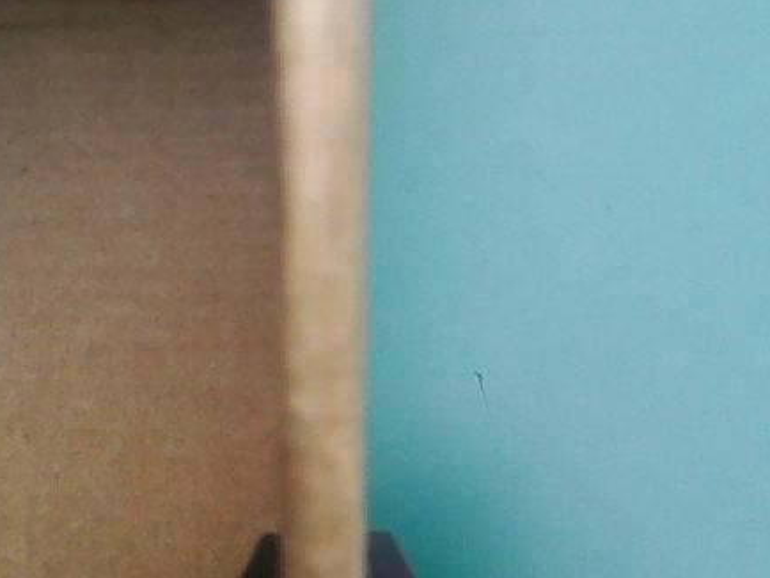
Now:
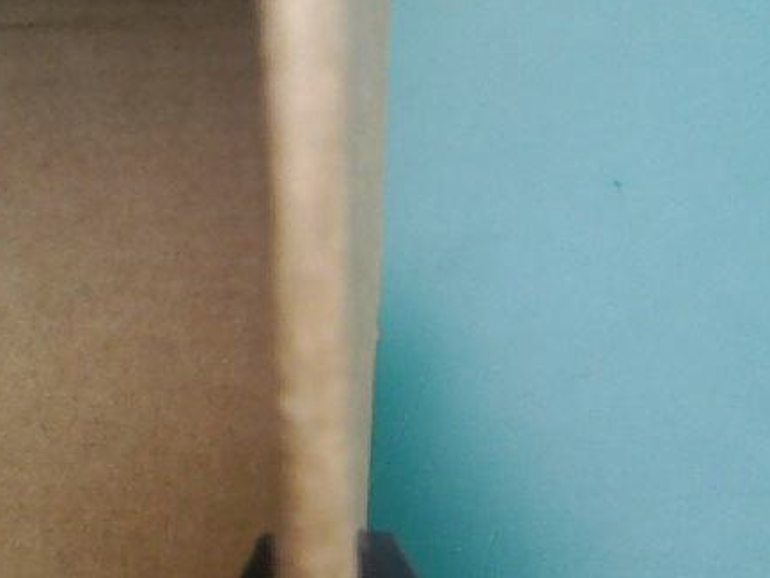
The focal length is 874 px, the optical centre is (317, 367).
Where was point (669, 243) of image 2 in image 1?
[516, 420]
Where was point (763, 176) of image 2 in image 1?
[593, 364]
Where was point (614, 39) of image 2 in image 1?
[472, 253]
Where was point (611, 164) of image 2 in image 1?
[468, 354]
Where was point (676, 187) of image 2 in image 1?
[522, 373]
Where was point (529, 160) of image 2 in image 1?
[402, 351]
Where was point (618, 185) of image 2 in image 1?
[474, 371]
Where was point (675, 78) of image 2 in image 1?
[520, 284]
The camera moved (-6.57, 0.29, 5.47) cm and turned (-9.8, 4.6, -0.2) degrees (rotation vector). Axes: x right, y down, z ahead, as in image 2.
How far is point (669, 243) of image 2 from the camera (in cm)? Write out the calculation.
In image 1: (516, 420)
Lens distortion: small
With the camera's turn undone = (516, 420) rotated by (9.8, -4.6, 0.2) degrees = (444, 271)
Shift in x = 444 - 669 = -225 px
Pixels from centre = 444 - 317 = 127 px
Depth = (focal length · move right - pixels from centre · move ahead) / shift = (874 · (-6.57) - 127 · 5.47) / (-225) = (-5742.18 - 694.69) / (-225) = -6436.87 / (-225) = 28.6 cm
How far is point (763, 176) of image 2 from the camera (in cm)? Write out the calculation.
In image 1: (593, 364)
Lens distortion: small
With the camera's turn undone = (593, 364) rotated by (9.8, -4.6, 0.2) degrees = (521, 215)
Shift in x = 521 - 763 = -242 px
Pixels from centre = 521 - 317 = 204 px
Depth = (focal length · move right - pixels from centre · move ahead) / shift = (874 · (-6.57) - 204 · 5.47) / (-242) = (-5742.18 - 1115.88) / (-242) = -6858.06 / (-242) = 28.3 cm
